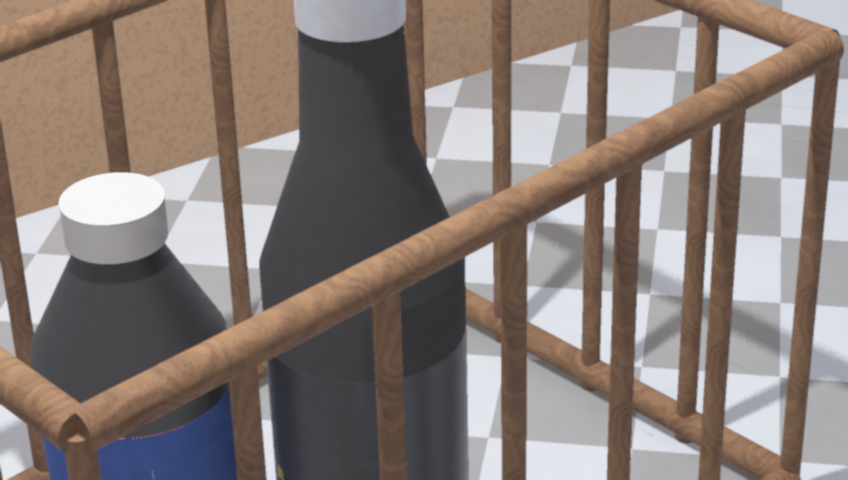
- Is it the spot at pixel (664,1) or the spot at pixel (403,142) that's farther from the camera?
- the spot at pixel (664,1)
- Is the spot at pixel (170,289) less than 370 millimetres from the camera?
- nope
- I want to know how far the bottle seen at (131,330) is from the camera.
- 547 millimetres
